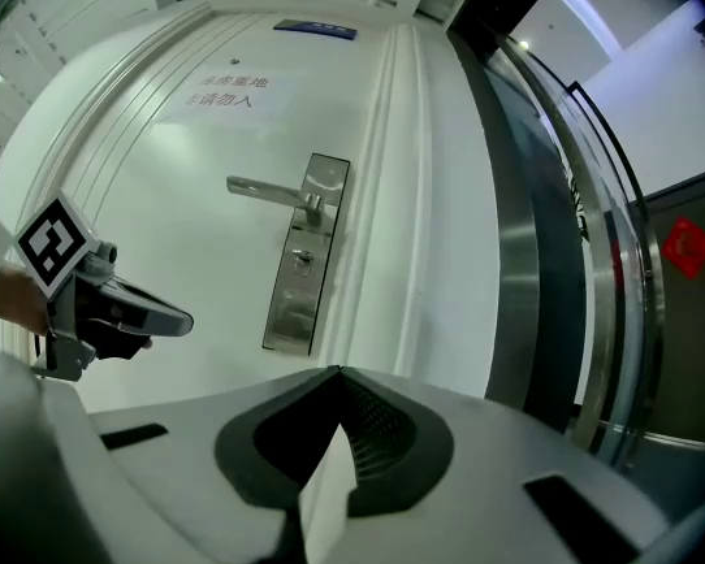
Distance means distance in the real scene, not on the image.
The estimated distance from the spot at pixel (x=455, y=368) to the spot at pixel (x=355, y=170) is thirty-eight centimetres.
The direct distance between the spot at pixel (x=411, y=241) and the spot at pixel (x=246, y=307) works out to twenty-six centimetres.
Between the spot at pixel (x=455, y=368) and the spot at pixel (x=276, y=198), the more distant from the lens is the spot at pixel (x=455, y=368).
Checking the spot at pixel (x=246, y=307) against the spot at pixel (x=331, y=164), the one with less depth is the spot at pixel (x=246, y=307).
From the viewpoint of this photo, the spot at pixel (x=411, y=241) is twenty-seven centimetres away.
